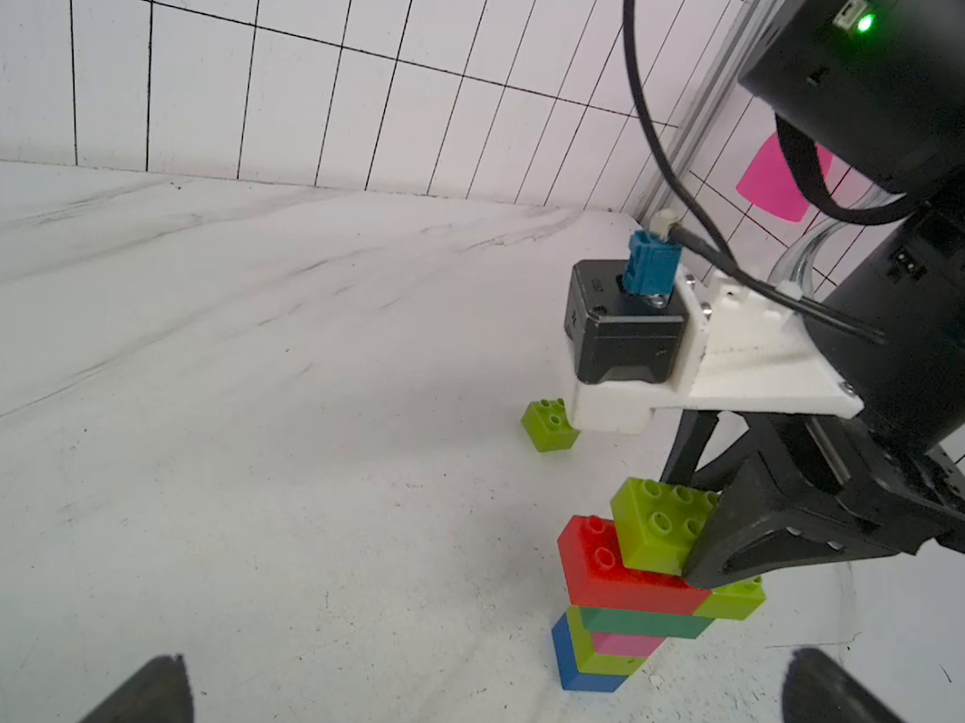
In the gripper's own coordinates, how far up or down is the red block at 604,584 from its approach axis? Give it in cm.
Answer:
The TCP, moving up or down in the gripper's own frame to center on the red block at 604,584, needs to go 11.0 centimetres down.
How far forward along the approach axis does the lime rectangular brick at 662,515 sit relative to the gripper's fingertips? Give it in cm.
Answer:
About 12.9 centimetres, forward only.
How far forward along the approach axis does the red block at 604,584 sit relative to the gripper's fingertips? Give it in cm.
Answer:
About 11.6 centimetres, forward only.
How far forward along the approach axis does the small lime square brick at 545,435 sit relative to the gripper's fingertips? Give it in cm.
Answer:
About 29.0 centimetres, forward only.
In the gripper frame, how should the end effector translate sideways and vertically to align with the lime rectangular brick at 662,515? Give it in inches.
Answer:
To line the gripper up with the lime rectangular brick at 662,515 in its own frame, it should move 3.1 inches to the right and 3.4 inches down.
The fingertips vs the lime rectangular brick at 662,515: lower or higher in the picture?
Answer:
In the picture, the fingertips appear lower than the lime rectangular brick at 662,515.
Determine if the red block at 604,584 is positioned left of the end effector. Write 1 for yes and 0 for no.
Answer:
0
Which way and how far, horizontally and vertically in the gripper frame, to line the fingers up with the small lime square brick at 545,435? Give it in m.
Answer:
It's 0.053 metres to the right and 0.162 metres down.
